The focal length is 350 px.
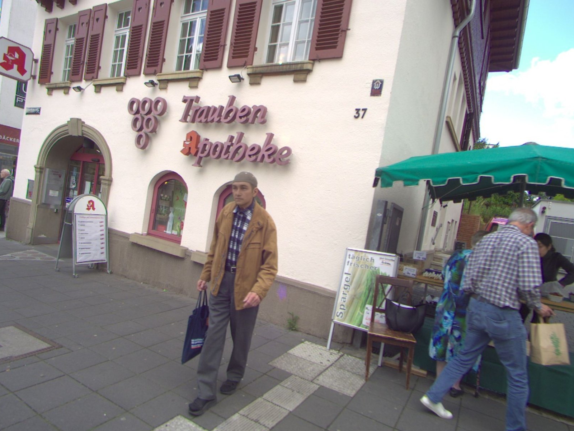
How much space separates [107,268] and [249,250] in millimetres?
5261

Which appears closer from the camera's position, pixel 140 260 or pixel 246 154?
pixel 246 154

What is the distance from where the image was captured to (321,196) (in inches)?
186

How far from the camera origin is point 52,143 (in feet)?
26.8

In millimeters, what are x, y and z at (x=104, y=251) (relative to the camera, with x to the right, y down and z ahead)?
(-3509, 658, 6619)

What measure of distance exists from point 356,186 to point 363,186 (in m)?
0.09

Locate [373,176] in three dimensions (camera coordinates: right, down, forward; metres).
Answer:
(1.06, -0.46, 4.42)

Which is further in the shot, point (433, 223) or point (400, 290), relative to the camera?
point (433, 223)

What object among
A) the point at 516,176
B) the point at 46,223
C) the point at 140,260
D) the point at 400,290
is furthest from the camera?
the point at 46,223

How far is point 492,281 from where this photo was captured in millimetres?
2831

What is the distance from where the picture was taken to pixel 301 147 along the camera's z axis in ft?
16.2

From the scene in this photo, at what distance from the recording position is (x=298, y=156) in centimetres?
495

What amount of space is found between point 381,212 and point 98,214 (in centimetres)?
522

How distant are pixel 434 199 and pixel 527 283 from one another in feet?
14.3

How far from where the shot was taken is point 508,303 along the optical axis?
8.86ft

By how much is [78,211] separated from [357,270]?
16.6 feet

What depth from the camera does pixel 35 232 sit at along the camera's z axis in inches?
328

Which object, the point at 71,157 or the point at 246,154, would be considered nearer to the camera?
the point at 246,154

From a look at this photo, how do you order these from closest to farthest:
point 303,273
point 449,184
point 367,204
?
point 449,184
point 367,204
point 303,273

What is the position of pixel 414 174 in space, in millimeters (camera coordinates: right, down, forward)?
(1175, -369, 3359)

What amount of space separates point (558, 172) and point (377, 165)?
6.16ft

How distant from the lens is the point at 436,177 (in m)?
3.26

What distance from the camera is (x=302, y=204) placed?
484 centimetres
